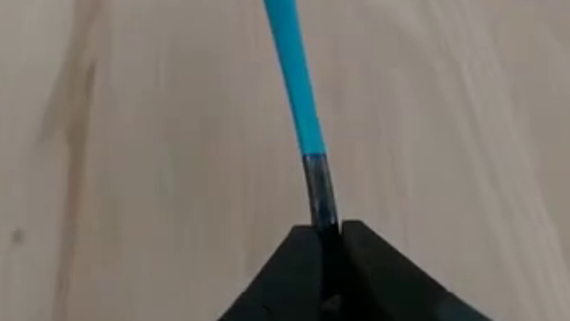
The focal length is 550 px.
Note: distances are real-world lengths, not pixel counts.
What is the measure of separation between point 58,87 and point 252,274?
0.269 feet

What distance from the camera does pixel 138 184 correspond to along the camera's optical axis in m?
0.152

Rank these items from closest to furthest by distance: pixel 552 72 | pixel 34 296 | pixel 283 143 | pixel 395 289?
pixel 395 289, pixel 34 296, pixel 283 143, pixel 552 72

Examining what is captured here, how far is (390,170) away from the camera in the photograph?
165 millimetres

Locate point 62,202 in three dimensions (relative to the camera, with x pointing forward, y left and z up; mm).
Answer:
(147, 60, -12)

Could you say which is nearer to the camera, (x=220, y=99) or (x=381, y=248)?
(x=381, y=248)

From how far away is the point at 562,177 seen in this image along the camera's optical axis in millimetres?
171

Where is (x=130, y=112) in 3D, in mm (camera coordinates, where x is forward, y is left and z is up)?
(163, 46, 14)

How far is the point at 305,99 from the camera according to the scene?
0.115m

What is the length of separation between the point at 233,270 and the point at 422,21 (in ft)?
0.369

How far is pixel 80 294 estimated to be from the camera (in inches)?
5.35

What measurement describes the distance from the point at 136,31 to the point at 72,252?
7.6cm

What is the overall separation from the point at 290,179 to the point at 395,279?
82 millimetres

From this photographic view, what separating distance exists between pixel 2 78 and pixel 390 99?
0.395 feet

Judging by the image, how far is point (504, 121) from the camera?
179 mm

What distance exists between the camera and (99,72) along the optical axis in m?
0.169

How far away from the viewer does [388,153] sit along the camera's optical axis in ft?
0.550

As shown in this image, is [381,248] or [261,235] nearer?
[381,248]

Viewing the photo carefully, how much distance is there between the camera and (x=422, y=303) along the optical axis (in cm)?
7.2

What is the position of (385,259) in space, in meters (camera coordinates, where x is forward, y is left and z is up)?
(0.089, -0.016, -0.016)

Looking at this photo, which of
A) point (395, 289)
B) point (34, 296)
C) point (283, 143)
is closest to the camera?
point (395, 289)

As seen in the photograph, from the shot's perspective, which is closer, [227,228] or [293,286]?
[293,286]

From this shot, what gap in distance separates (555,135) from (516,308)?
61 mm
